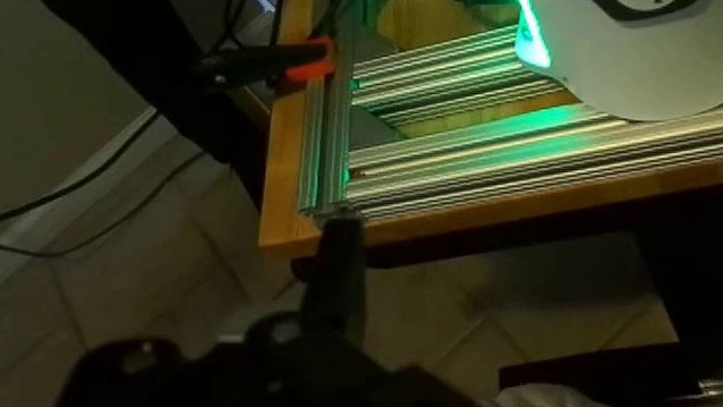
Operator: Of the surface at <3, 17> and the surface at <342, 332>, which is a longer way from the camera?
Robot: the surface at <3, 17>
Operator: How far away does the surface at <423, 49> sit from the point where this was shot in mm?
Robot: about 580 millimeters
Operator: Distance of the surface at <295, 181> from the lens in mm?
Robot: about 607 millimeters
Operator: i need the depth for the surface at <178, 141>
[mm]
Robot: about 1830 millimeters
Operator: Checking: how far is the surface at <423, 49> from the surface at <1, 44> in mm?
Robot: about 1157 millimeters
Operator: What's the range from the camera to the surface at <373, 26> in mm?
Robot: about 624 millimeters
